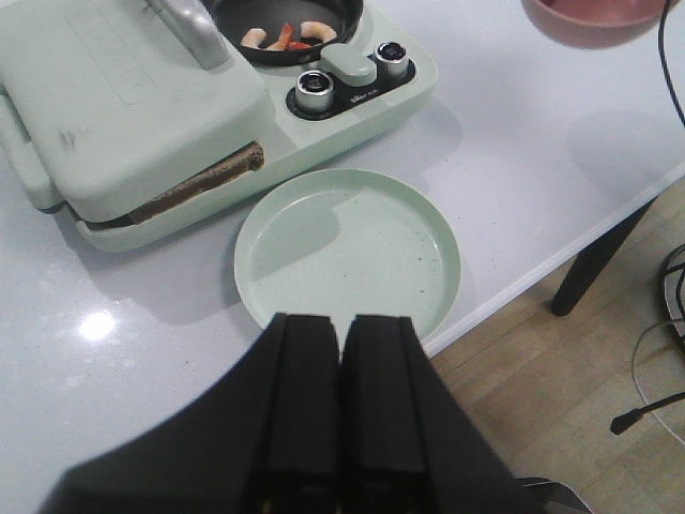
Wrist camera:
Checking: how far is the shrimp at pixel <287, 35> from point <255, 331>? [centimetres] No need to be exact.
29 centimetres.
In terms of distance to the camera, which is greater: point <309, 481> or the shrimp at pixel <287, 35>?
The shrimp at pixel <287, 35>.
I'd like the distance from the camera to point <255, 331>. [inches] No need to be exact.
16 inches.
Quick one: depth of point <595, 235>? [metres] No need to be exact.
0.48 metres.
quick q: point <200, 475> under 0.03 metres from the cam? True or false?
False.
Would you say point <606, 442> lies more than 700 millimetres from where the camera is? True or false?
True.
